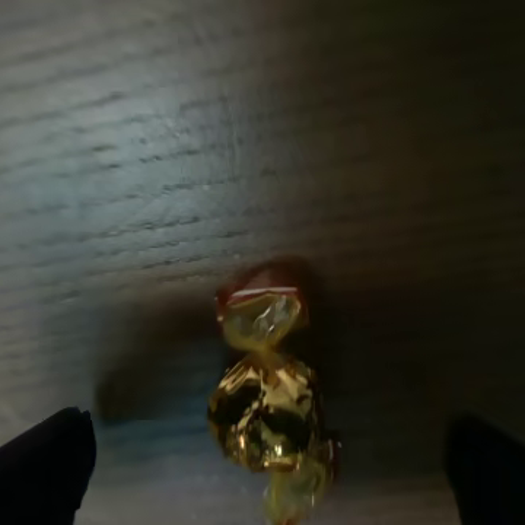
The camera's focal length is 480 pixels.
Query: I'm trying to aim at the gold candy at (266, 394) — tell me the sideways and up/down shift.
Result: 0.2 centimeters to the left, then 1.3 centimeters up
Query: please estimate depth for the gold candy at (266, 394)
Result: 8.6 centimeters
